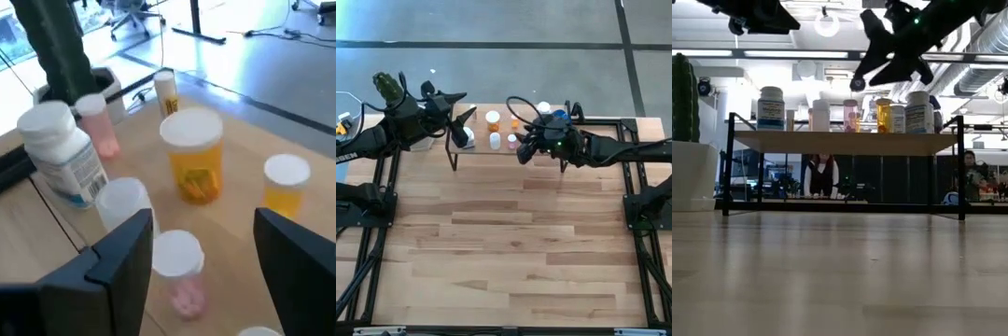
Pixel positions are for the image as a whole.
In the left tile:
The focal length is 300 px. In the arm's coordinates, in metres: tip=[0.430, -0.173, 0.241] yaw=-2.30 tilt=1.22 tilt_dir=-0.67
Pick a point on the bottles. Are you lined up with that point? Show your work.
Bottles: at (196, 160)
Where the gripper would land if it went straight down: (223, 330)
Gap right in the image ≈ -0.007 m
Gap up in the image ≈ 0.093 m
Image right, in the arm's axes = (cos(yaw), sin(yaw)) = (cos(-2.30), sin(-2.30)) = (-0.666, -0.746)
Image up, in the arm's axes = (-sin(yaw), cos(yaw)) = (0.746, -0.666)
Move = gap right × image right + gap up × image up = -0.007 × (-0.666, -0.746) + 0.093 × (0.746, -0.666) = (0.074, -0.057) m
New position = tip + move = (0.430, -0.173) + (0.074, -0.057) = (0.504, -0.230) m
Length of the move = √(0.074² + (-0.057)²) = 0.093 m
Lined up (within 0.02 m)? 0.093 ≥ 0.02, so no
